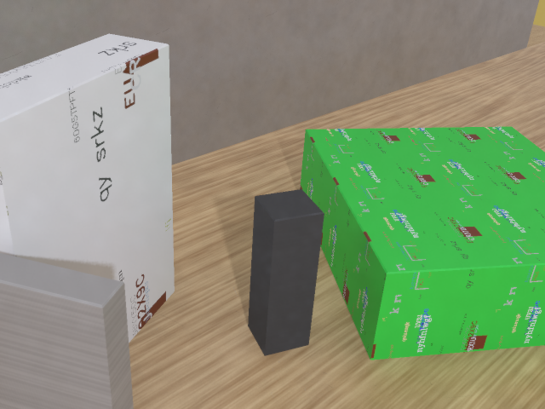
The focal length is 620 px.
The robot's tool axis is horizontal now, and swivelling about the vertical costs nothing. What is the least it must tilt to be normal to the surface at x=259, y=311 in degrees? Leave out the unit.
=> 0
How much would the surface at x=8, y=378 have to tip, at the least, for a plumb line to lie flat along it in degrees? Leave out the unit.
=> 0
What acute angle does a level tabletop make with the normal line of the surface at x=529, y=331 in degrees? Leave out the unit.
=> 0
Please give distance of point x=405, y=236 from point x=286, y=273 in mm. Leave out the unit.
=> 85
